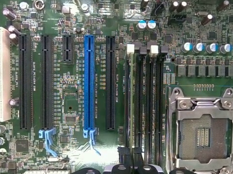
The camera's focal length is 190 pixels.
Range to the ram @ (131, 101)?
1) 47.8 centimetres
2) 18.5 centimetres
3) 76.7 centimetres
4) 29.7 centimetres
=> 2) 18.5 centimetres
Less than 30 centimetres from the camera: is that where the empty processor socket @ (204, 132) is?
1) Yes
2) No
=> 1) Yes
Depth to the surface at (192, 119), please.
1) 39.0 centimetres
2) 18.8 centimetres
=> 2) 18.8 centimetres
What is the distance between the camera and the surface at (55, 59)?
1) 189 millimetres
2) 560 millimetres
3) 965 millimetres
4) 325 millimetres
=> 1) 189 millimetres
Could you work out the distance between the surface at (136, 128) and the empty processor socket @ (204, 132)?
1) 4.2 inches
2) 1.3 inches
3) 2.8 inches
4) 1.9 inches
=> 3) 2.8 inches
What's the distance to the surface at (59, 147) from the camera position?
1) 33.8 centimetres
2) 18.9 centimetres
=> 2) 18.9 centimetres
